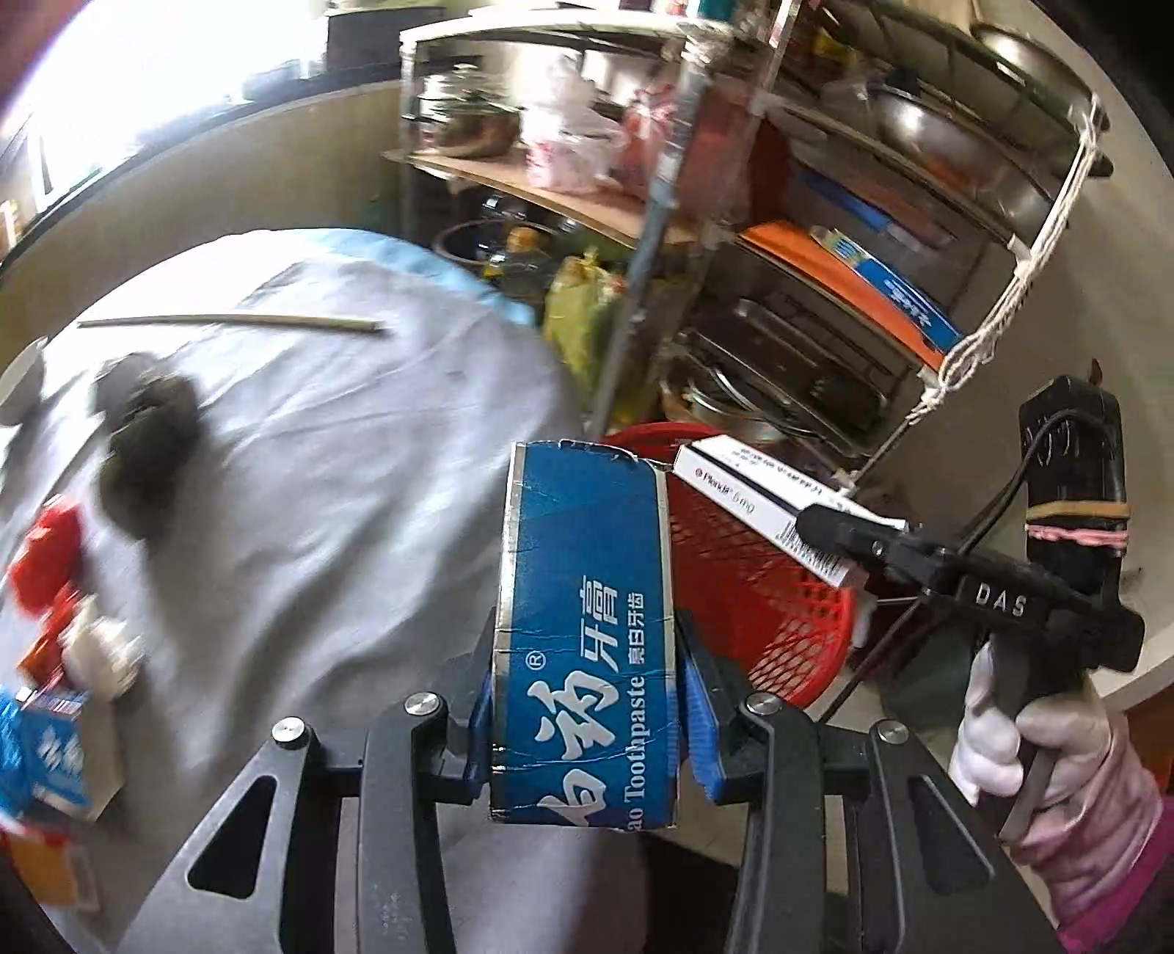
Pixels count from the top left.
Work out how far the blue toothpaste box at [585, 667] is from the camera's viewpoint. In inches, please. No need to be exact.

3

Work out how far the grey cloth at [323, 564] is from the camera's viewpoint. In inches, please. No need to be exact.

7

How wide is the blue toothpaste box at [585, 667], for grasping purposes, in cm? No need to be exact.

4

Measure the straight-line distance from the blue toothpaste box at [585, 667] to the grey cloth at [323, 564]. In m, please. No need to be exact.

0.16

